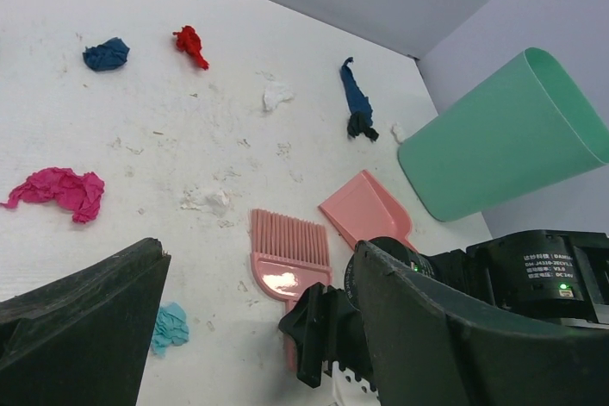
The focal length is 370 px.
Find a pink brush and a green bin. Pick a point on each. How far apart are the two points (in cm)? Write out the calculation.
Pink brush: pixel (291, 259), depth ≈ 48.7 cm
Green bin: pixel (522, 136), depth ≈ 54.5 cm
Gap across the image ≈ 38.5 cm
Depth gap = 54.5 - 48.7 = 5.8 cm
Distance = √(gap across the image² + depth gap²) = √(38.5² + 5.8²) = 38.9 cm
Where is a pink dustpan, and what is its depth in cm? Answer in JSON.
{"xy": [364, 212], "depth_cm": 60.5}
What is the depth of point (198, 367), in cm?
37.2
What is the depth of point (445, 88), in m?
0.97
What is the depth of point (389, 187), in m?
0.68
